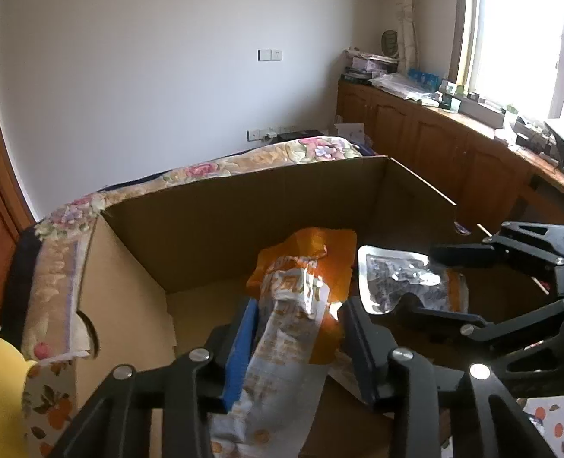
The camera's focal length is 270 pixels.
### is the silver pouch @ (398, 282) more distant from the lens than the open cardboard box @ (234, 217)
No

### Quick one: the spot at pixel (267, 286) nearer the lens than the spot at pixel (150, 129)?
Yes

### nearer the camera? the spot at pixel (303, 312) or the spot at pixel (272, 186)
The spot at pixel (303, 312)

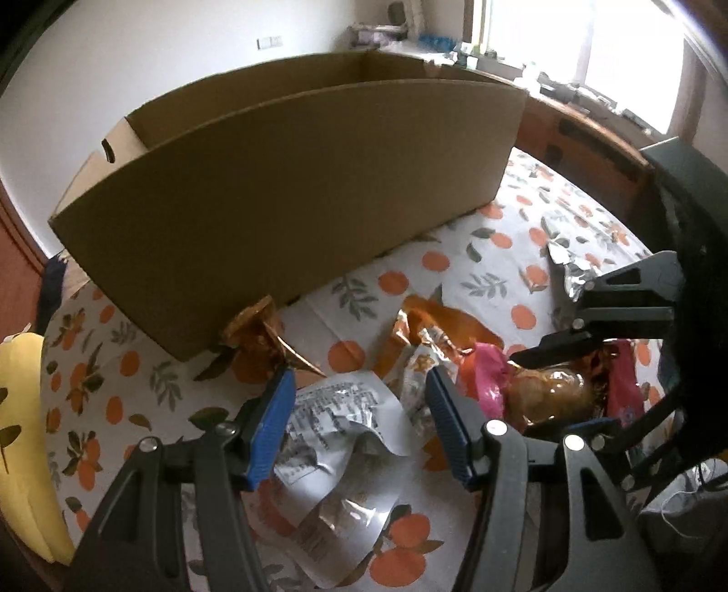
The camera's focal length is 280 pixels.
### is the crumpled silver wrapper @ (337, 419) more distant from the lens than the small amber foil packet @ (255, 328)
No

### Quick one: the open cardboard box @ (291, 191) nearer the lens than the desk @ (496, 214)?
Yes

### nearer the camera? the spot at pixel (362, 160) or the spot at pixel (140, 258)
The spot at pixel (140, 258)

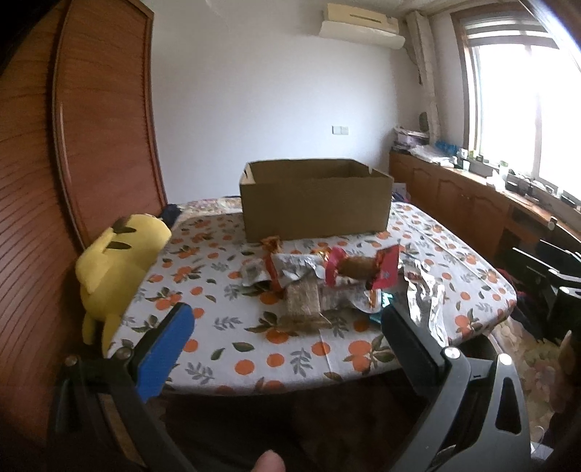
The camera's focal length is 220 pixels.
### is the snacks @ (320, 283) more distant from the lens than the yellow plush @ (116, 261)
No

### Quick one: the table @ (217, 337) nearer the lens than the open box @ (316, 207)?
Yes

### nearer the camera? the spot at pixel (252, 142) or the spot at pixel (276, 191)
The spot at pixel (276, 191)

